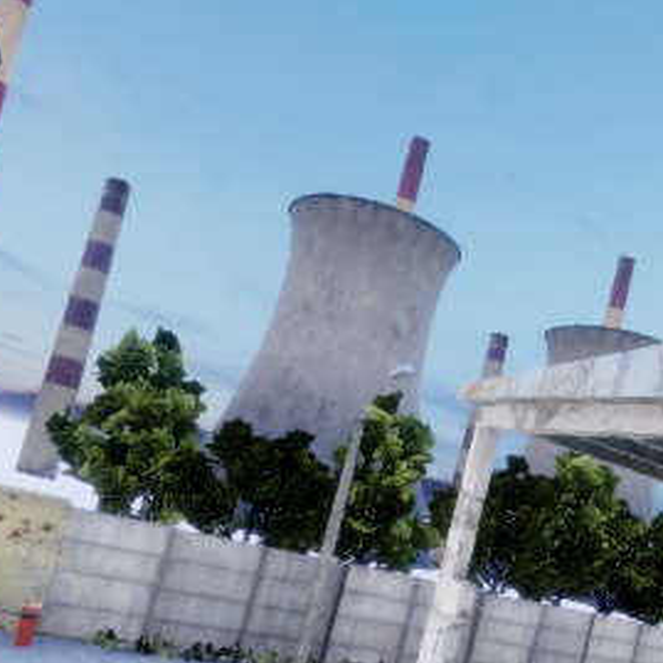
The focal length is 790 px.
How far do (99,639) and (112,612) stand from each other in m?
1.03

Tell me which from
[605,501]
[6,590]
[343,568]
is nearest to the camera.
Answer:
[6,590]

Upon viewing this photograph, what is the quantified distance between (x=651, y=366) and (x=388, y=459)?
67.8 ft

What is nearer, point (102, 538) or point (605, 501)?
point (102, 538)

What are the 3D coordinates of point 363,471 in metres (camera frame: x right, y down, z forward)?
(1.37, 5.81, 30.97)

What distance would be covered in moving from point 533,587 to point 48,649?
753 inches

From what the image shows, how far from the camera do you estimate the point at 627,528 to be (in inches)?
1328

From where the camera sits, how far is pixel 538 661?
29.4 metres

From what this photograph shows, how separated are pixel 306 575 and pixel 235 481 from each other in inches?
170

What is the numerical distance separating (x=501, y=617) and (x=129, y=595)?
1395cm

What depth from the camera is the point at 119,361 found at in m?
38.2

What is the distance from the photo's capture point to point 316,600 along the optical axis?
24758mm

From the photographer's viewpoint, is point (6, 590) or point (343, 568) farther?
point (343, 568)

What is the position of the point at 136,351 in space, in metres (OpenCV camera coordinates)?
(-9.02, 1.43, 39.66)

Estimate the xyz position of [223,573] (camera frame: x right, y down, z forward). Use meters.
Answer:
(-3.35, 7.82, 24.63)

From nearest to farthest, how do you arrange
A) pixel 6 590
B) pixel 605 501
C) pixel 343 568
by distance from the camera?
1. pixel 6 590
2. pixel 343 568
3. pixel 605 501

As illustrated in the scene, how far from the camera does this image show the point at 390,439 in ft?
102

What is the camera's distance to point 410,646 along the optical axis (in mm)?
27182

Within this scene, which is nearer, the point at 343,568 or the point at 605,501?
the point at 343,568

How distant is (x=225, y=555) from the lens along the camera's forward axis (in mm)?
24705

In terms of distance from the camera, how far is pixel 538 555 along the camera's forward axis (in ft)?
105

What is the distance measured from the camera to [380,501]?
29613 millimetres

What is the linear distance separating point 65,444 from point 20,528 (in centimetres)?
1508
